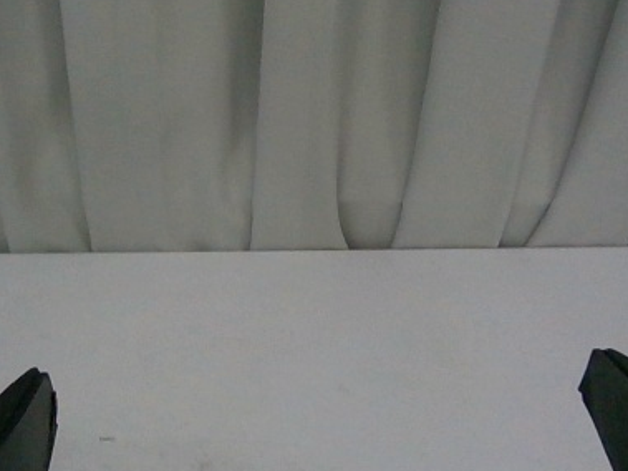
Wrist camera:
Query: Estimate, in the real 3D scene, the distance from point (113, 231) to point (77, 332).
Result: Roughly 10.9 cm
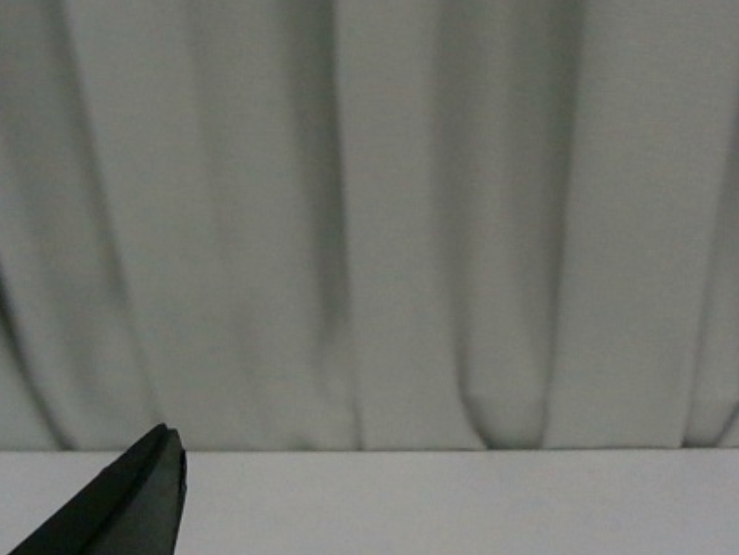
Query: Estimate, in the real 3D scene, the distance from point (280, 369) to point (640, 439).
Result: Roughly 26.2 cm
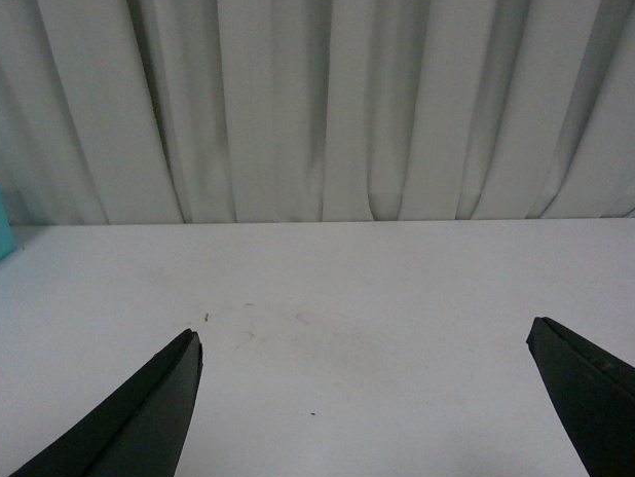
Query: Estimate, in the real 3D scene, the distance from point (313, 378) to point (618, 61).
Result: Roughly 49.5 cm
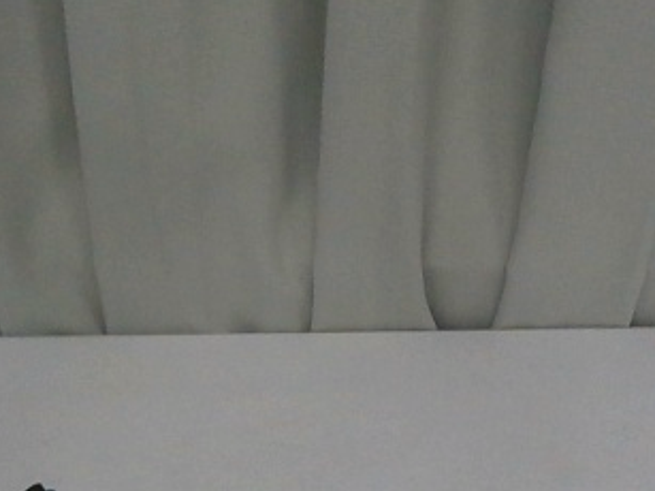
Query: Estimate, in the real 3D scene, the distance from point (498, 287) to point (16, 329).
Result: Roughly 34.5 cm
